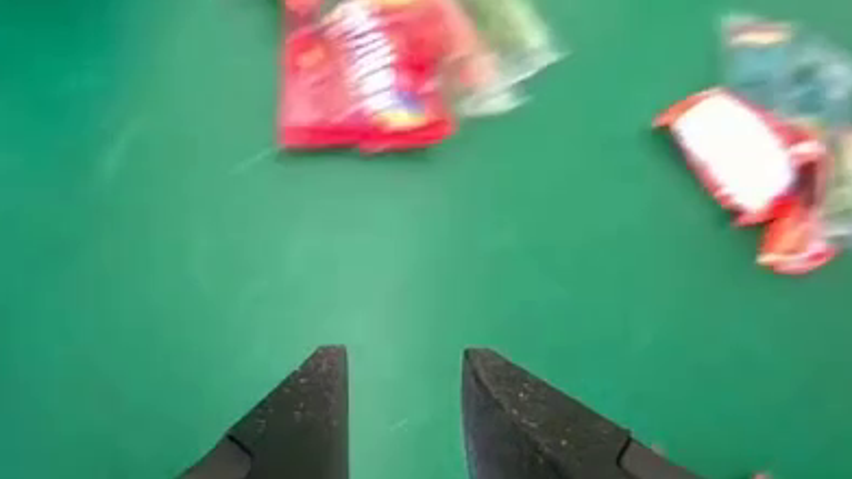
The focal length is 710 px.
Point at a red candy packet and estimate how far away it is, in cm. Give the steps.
Position in the image: (364, 51)
Opposite edges: (282, 59), (441, 62)
Size in the image = sqrt((441 - 282)^2 + (62 - 59)^2) = 159 px
Real size ≈ 7.5 cm
Depth = focal length * real size / size in the image = 710 * 7.5 / 159 = 33.5 cm
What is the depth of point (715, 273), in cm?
35.2
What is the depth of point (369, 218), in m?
0.324
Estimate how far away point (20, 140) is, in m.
0.302
